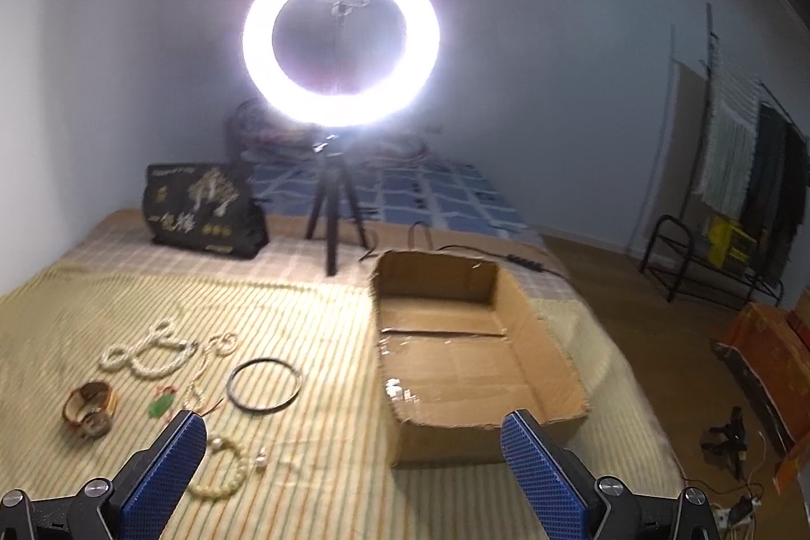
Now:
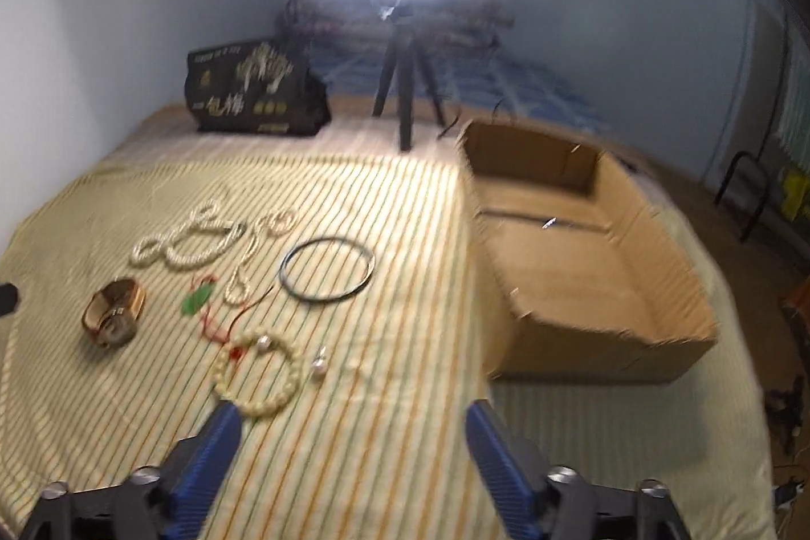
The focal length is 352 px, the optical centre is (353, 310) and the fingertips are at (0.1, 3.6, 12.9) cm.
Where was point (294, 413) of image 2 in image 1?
[243, 495]
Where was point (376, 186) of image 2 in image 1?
[304, 311]
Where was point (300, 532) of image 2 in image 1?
out of view
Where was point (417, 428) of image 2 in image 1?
[337, 504]
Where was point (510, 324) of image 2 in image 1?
[397, 427]
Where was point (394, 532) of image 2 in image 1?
out of view
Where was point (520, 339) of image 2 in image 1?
[406, 437]
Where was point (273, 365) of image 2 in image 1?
[225, 460]
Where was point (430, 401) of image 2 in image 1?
[346, 485]
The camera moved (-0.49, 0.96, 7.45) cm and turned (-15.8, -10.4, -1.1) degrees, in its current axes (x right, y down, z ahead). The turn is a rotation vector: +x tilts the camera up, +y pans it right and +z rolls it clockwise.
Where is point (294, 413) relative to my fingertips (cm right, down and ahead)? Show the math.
Same point in image 1: (243, 495)
Lens distortion: too large to triangulate
Depth by eye ≈ 19.6 cm
Right of the camera ≈ -3.5 cm
Down from the camera ≈ 6.0 cm
From the fingertips = (right, down, depth) - fingertips = (-3.5, 6.0, 19.6) - (0.1, 3.6, 12.9) = (-3.6, 2.4, 6.7) cm
Would closing now pinch that exact spot? no
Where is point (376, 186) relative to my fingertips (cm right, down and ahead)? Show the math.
Same point in image 1: (304, 311)
Lens distortion: too large to triangulate
Depth by eye ≈ 33.7 cm
Right of the camera ≈ 2.3 cm
Down from the camera ≈ -12.4 cm
From the fingertips = (right, down, depth) - fingertips = (2.3, -12.4, 33.7) - (0.1, 3.6, 12.9) = (2.2, -16.0, 20.8) cm
Would closing now pinch that exact spot? no
